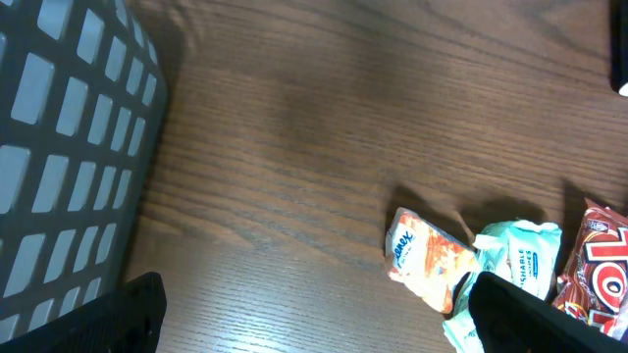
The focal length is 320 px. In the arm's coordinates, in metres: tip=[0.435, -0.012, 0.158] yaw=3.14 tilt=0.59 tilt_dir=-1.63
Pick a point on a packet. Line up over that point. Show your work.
Packet: at (517, 244)
Spot straight below the gripper: (307, 245)
Gap right in the image ≈ 0.147 m
Gap up in the image ≈ 0.004 m
Image right, in the arm's axes = (cos(yaw), sin(yaw)) = (cos(3.14), sin(3.14)) = (-1.000, 0.002)
Image up, in the arm's axes = (-sin(yaw), cos(yaw)) = (-0.002, -1.000)
Move = gap right × image right + gap up × image up = 0.147 × (-1.000, 0.002) + 0.004 × (-0.002, -1.000) = (-0.147, -0.004) m
Goal = tip + move = (0.435, -0.012) + (-0.147, -0.004) = (0.288, -0.016) m
Length of the move = √((-0.147)² + (-0.004)²) = 0.147 m
Lined up to begin with (within 0.02 m)? 0.147 ≥ 0.02, so no
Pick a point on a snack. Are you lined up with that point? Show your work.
Snack: at (430, 261)
Spot straight below the gripper: (307, 245)
Gap right in the image ≈ 0.084 m
Gap up in the image ≈ -0.007 m
Image right, in the arm's axes = (cos(yaw), sin(yaw)) = (cos(3.14), sin(3.14)) = (-1.000, 0.002)
Image up, in the arm's axes = (-sin(yaw), cos(yaw)) = (-0.002, -1.000)
Move = gap right × image right + gap up × image up = 0.084 × (-1.000, 0.002) + (-0.007) × (-0.002, -1.000) = (-0.084, 0.007) m
Goal = tip + move = (0.435, -0.012) + (-0.084, 0.007) = (0.351, -0.005) m
Length of the move = √((-0.084)² + 0.007²) = 0.084 m
Lined up (within 0.02 m)? 0.084 ≥ 0.02, so no
